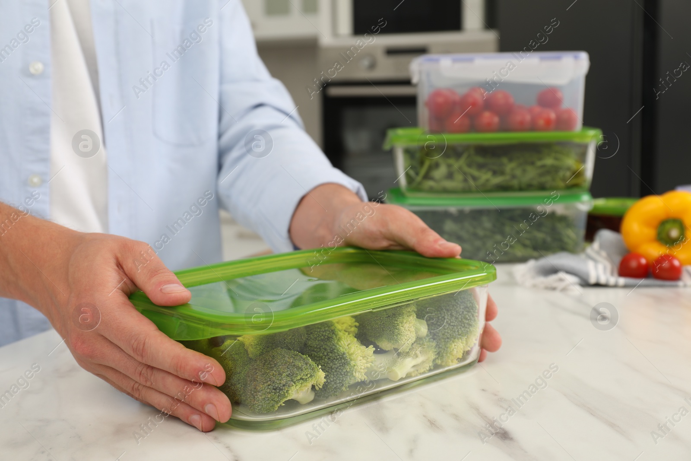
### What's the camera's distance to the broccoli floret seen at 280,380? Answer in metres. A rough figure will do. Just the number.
0.49

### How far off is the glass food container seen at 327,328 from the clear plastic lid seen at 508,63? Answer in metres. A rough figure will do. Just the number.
0.44

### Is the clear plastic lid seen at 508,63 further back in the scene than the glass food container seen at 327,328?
yes

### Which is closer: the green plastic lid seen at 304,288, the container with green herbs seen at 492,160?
green plastic lid

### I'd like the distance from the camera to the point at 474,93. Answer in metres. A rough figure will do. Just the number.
0.85

